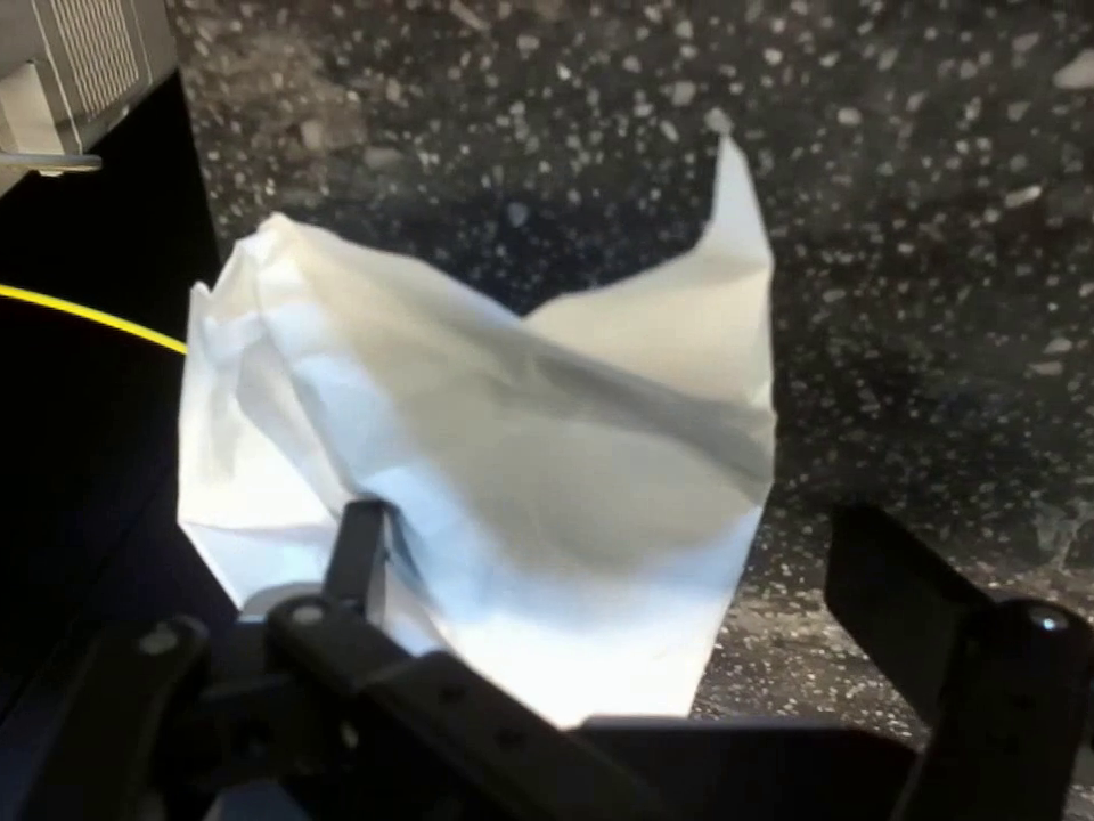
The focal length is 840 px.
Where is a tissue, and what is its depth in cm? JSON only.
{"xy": [539, 446], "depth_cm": 14.8}
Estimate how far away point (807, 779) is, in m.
0.087
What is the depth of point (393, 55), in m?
0.118
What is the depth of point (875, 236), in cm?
11.5
